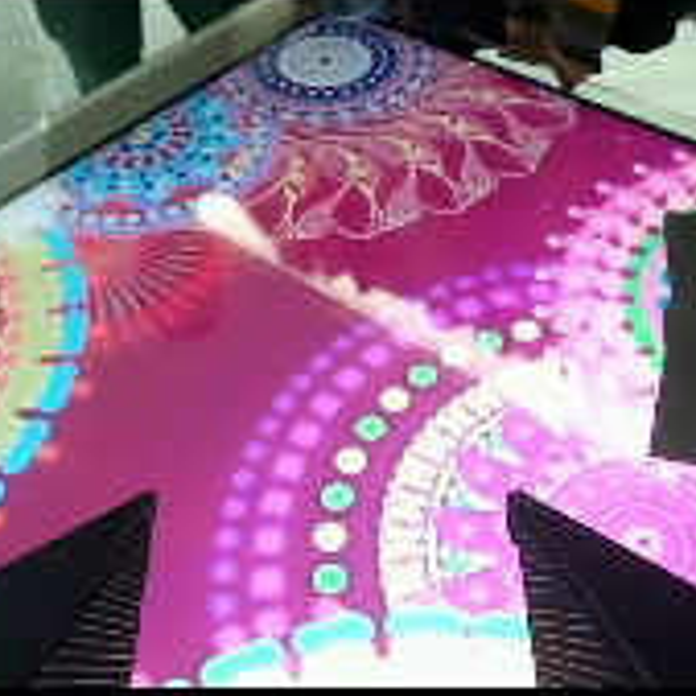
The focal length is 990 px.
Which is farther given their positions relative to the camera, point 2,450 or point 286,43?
point 286,43

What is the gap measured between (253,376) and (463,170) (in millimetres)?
312

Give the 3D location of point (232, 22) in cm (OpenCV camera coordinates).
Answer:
(-13.4, -37.8, 114.7)

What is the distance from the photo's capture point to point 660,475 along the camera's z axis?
688mm

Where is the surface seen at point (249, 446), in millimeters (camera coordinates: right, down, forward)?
(-73, 73, 728)

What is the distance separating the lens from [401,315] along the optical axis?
814mm

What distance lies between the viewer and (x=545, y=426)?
2.378 feet

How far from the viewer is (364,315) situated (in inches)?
32.17

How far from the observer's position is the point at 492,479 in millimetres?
694

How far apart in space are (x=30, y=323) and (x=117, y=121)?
31.9cm

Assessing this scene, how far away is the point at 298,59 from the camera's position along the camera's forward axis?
1.10 m

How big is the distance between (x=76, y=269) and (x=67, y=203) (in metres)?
0.10

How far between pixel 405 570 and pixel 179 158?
521 millimetres

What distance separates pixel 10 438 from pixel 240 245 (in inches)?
10.60

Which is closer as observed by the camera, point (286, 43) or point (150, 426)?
point (150, 426)

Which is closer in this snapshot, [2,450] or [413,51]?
[2,450]

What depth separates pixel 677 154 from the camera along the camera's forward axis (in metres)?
0.94

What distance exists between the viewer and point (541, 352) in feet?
2.54

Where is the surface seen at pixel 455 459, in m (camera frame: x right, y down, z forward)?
(0.076, 0.079, 0.709)

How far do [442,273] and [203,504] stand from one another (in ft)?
0.97

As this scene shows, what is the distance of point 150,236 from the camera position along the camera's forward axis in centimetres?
90.6
